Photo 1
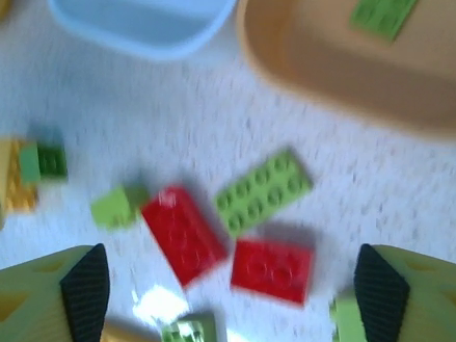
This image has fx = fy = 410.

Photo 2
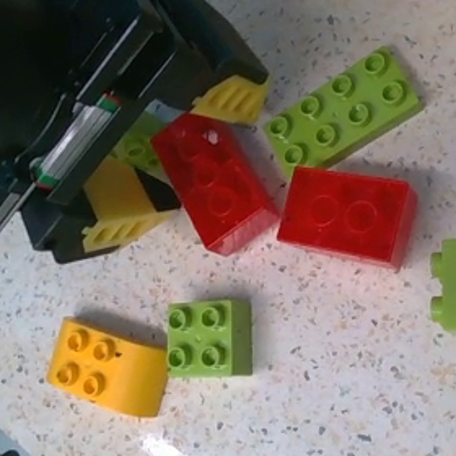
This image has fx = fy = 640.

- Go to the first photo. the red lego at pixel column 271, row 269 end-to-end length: 1.9 inches
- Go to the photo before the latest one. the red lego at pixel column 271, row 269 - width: 1.3 inches
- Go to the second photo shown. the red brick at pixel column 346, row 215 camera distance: 9.8 inches
